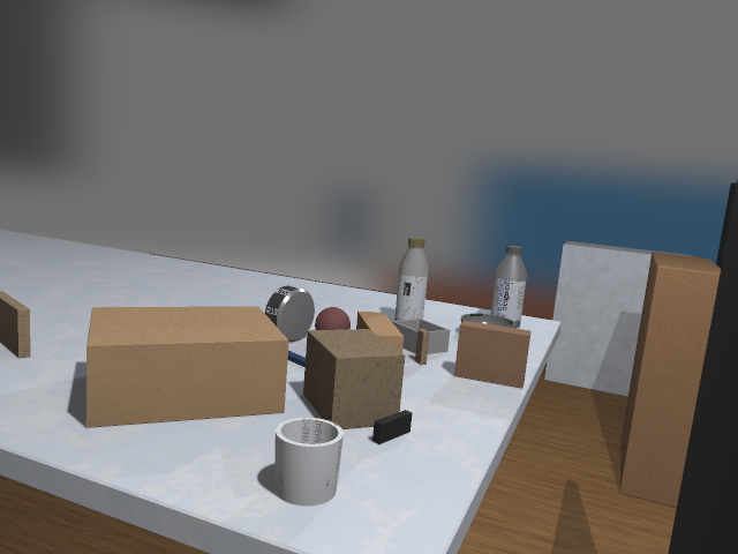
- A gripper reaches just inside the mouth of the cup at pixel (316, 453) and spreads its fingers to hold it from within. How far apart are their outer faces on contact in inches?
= 1.9
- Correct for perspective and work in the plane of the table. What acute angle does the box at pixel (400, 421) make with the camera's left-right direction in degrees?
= 47
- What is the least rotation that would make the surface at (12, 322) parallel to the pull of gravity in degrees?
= 0
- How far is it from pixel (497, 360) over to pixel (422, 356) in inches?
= 4.5
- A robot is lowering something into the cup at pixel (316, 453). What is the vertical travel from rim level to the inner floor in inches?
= 2.0
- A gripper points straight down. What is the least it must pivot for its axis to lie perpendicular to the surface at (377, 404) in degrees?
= 90
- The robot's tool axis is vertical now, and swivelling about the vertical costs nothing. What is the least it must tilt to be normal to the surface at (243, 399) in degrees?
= 90
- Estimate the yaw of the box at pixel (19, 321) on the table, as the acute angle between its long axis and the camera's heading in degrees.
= 46
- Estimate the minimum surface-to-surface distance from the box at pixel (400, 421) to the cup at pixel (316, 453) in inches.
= 3.5
